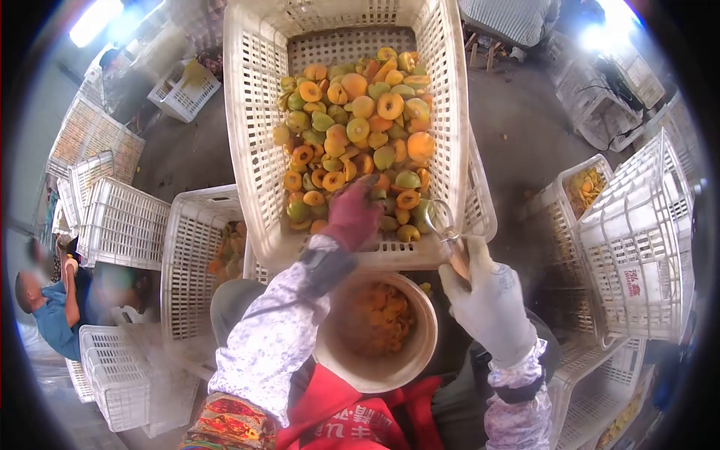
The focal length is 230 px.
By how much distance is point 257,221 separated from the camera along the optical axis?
38.5cm

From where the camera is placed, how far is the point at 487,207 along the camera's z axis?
16.31 inches

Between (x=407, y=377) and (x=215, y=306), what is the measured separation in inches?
15.22

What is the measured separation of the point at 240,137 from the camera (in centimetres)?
30.8

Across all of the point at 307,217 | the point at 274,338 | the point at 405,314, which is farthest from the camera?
the point at 405,314

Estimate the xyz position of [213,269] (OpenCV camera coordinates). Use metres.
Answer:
(-0.518, 0.114, 0.705)

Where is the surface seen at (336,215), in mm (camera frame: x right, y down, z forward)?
(-36, -36, 378)

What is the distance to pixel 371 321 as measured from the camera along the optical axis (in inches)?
23.39

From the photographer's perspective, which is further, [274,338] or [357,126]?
[357,126]

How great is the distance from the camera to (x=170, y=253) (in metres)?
0.525

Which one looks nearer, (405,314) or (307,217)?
(307,217)

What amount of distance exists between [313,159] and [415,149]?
22.5cm

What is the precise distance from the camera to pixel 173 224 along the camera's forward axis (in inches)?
21.29

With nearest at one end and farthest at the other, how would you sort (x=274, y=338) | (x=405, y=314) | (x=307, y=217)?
1. (x=274, y=338)
2. (x=307, y=217)
3. (x=405, y=314)

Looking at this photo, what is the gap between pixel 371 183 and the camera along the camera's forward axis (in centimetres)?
40.1

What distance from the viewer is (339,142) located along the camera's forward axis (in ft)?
1.359

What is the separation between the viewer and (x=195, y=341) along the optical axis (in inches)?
22.56

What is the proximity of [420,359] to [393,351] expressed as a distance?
18.2 cm

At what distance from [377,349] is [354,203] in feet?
1.451

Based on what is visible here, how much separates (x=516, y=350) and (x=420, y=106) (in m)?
0.382

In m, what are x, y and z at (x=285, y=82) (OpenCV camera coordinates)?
(-0.163, -0.346, 0.413)

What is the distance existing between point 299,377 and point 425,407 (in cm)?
22.1
